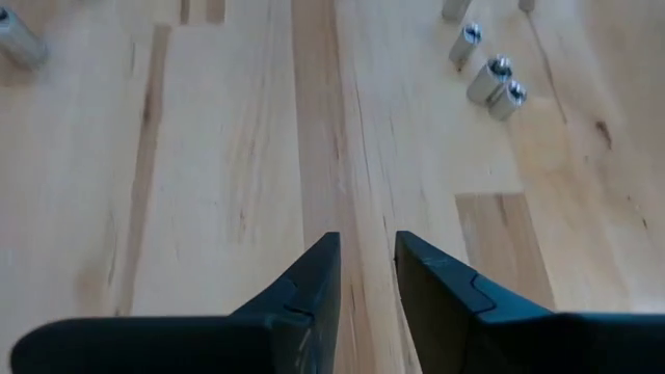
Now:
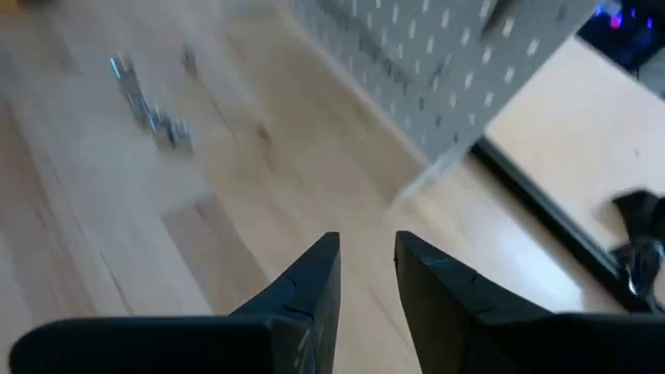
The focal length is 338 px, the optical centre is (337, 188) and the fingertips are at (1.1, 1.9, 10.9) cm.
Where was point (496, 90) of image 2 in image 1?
out of view
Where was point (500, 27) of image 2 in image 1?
out of view
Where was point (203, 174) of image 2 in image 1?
[515, 161]
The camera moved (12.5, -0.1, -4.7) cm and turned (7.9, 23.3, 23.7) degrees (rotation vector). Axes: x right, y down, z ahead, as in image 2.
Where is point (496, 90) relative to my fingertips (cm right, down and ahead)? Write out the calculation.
In image 1: out of view, so can't triangulate
Depth: about 28.2 cm
Right of the camera: about 13.4 cm
Down from the camera: about -8.3 cm
Offset = (right, down, depth) - fingertips = (13.4, -8.3, 28.2) - (1.1, 1.9, 10.9) = (12.3, -10.2, 17.3) cm
Is that point where the fingertips would close? no
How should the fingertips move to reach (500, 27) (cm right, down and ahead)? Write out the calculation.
In image 1: out of view, so can't triangulate
Depth: about 25.9 cm
Right of the camera: about 12.6 cm
Down from the camera: about -12.5 cm
Offset = (right, down, depth) - fingertips = (12.6, -12.5, 25.9) - (1.1, 1.9, 10.9) = (11.5, -14.4, 15.0) cm
Is that point where the fingertips would close? no
